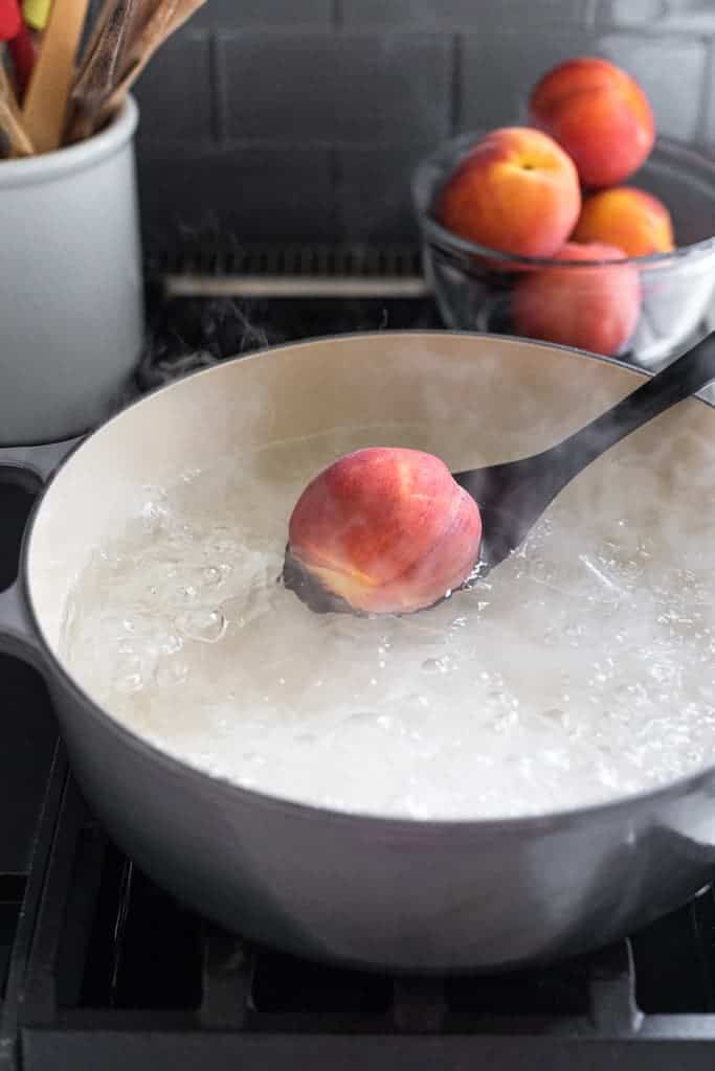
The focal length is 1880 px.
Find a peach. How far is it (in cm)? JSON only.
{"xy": [385, 530], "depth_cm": 70.5}
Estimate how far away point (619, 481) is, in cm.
79.2
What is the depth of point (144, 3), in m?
0.793
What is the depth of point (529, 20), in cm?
92.2
